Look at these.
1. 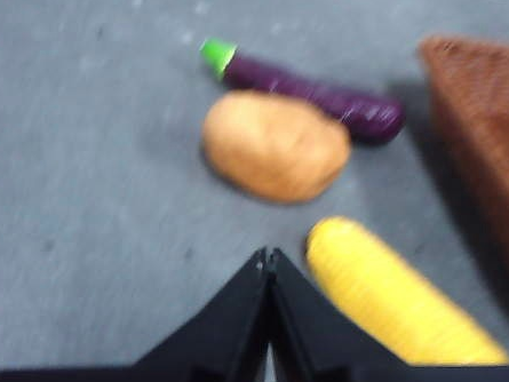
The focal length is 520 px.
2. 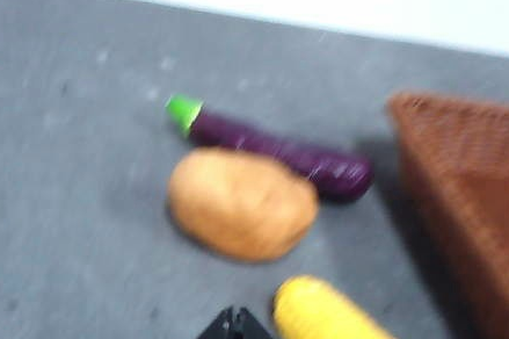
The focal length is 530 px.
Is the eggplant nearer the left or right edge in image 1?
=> right
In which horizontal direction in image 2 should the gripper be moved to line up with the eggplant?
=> right
